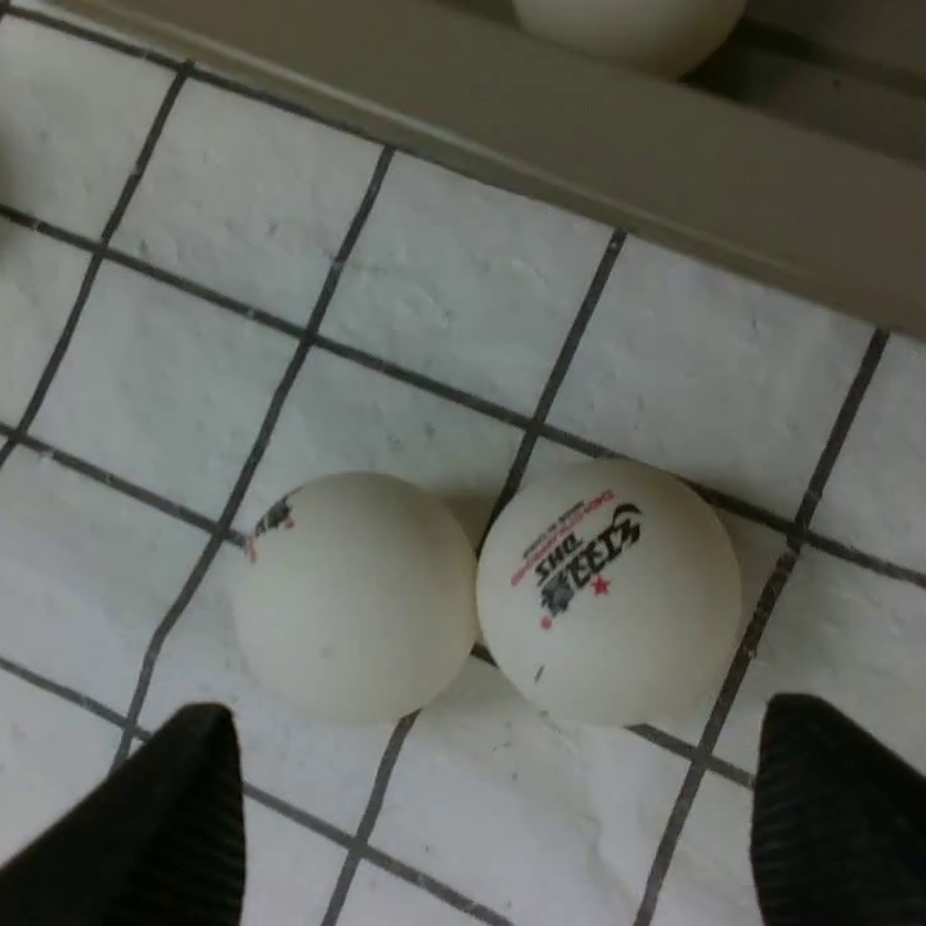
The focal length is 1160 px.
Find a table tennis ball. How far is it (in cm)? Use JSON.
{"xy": [610, 563], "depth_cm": 16.4}
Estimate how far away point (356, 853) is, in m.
0.202
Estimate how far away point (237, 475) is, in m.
0.219
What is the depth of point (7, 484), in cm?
23.0
